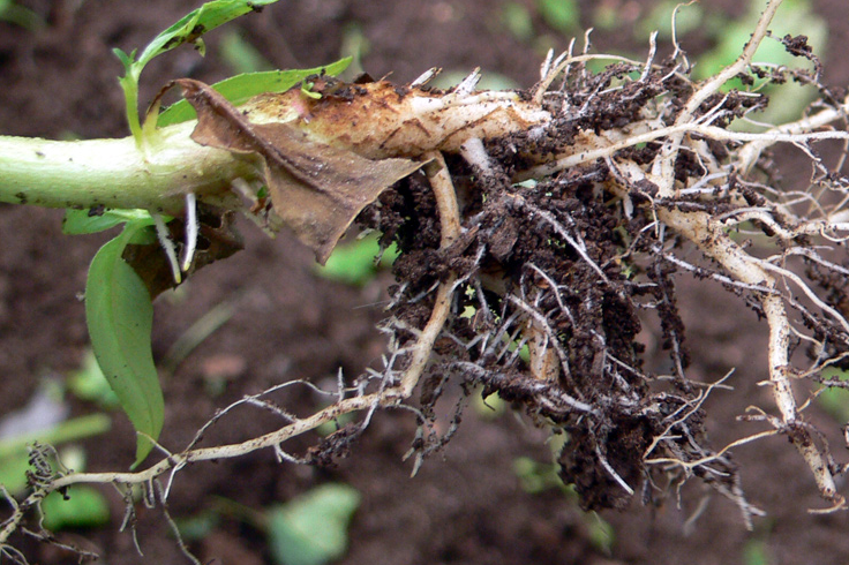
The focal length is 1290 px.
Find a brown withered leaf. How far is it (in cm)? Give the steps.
Pixel: (298, 166)
Opposite edges: (175, 82), (366, 205)
Span in pixels = sqrt((366 - 175)^2 + (205 - 82)^2) = 227 px
Actual span: about 3.2 cm
Depth = focal length * actual span / span in pixels = 1290 * 3.2 / 227 = 18.2 cm
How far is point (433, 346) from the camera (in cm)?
20.0
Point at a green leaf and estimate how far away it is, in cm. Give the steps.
Pixel: (125, 336)
Opposite edges: (109, 241), (147, 456)
Span in pixels = sqrt((147 - 109)^2 + (456 - 241)^2) = 218 px
Actual span: about 3.2 cm
Depth = focal length * actual span / span in pixels = 1290 * 3.2 / 218 = 18.9 cm
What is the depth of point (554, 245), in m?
0.202
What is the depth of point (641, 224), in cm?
20.8
